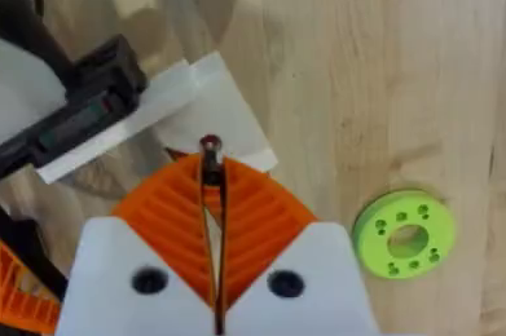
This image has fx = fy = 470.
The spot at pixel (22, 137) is 19.4 centimetres above the work surface.
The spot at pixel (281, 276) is 27.3 centimetres above the work surface.
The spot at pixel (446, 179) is 0.0 centimetres above the work surface.
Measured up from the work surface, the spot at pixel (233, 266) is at 26.9 centimetres.
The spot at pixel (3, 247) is 17.4 centimetres above the work surface.
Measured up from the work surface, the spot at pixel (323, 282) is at 27.8 centimetres.
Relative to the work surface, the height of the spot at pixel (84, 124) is 19.2 centimetres.
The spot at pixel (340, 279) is 27.7 centimetres above the work surface.
